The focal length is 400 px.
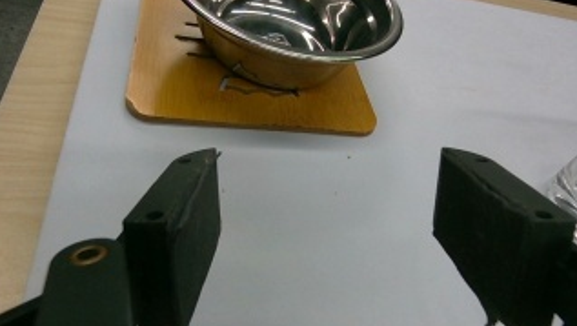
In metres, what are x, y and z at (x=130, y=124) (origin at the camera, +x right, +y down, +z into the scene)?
(-0.077, -0.019, 0.192)

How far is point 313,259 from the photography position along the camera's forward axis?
17.3cm

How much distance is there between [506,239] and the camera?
0.246ft

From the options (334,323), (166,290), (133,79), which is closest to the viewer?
(166,290)

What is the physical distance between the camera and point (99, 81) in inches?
8.04

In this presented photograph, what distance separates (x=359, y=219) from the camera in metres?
0.193

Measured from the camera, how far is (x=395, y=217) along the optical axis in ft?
0.653

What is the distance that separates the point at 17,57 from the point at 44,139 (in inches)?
42.80

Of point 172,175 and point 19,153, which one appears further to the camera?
point 19,153

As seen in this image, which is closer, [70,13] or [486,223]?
[486,223]

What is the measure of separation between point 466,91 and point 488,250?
0.239m

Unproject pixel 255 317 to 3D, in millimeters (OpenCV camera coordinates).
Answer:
(-12, 59, 152)

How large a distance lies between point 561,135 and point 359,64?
0.161m

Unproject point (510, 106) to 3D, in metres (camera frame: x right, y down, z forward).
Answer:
(0.169, -0.043, 0.294)

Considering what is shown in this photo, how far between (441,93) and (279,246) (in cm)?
17.8

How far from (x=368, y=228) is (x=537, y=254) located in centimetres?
12.2

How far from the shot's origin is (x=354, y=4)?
25.5 cm

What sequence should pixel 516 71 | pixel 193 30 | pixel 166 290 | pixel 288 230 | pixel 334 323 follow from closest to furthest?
pixel 166 290 < pixel 334 323 < pixel 288 230 < pixel 193 30 < pixel 516 71

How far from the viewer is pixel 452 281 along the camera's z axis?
18.5cm

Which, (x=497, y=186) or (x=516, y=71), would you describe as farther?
(x=516, y=71)

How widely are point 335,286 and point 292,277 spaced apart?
1.9 cm

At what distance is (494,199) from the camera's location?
0.078 metres

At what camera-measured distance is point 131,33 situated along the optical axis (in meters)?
0.234
